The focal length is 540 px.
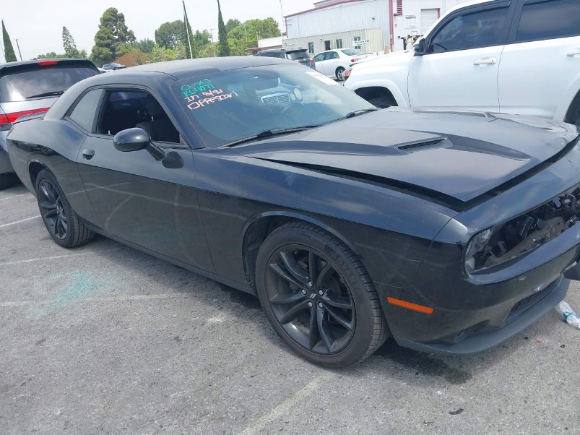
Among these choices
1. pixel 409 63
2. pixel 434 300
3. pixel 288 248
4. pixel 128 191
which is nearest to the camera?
pixel 434 300

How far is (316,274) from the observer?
2627 millimetres

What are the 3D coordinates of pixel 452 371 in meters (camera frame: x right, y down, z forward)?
(0.79, 0.75, 2.61)

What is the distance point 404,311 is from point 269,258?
0.78 meters

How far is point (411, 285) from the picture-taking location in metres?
2.23

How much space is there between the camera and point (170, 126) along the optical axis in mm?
3369

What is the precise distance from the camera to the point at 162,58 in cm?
7129

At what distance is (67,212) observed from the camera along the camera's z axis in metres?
4.65

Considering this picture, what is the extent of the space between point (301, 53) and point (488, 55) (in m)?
16.6

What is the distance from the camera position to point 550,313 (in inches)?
117

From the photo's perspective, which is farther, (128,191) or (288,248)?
(128,191)

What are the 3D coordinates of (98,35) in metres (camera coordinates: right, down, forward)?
(-25.67, -24.36, 72.35)

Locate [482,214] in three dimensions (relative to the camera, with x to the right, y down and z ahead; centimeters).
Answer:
(77, -1, 216)

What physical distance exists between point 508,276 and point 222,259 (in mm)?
1587

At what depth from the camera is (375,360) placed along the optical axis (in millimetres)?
2743

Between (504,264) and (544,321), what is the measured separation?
90 cm

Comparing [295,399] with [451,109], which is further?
[451,109]

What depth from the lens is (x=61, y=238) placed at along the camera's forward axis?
4929 millimetres

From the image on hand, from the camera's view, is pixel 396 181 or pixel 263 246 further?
pixel 263 246

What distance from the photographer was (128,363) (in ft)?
9.82

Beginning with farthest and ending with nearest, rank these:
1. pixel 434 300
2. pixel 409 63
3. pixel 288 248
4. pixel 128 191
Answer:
pixel 409 63 > pixel 128 191 > pixel 288 248 > pixel 434 300

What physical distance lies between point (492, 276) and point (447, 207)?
33 centimetres

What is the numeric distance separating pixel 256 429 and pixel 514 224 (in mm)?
1457
